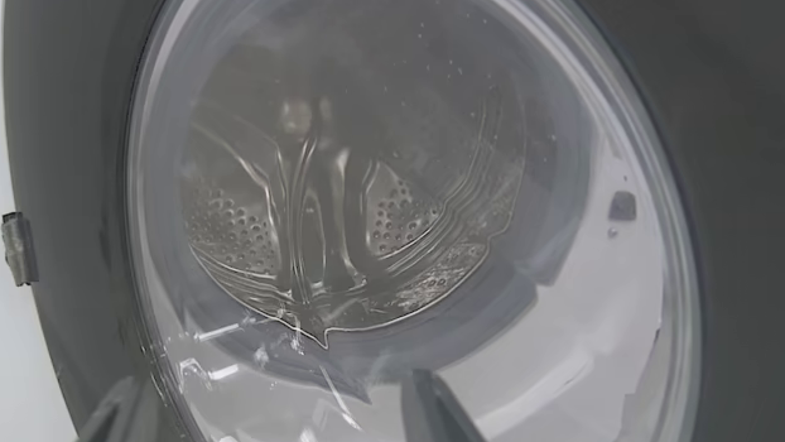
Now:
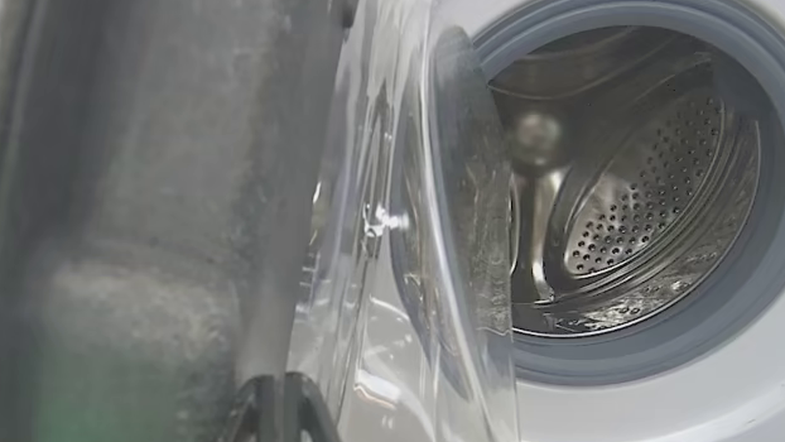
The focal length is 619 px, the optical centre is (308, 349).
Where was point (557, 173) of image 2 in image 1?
[339, 157]
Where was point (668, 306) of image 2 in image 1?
[471, 273]
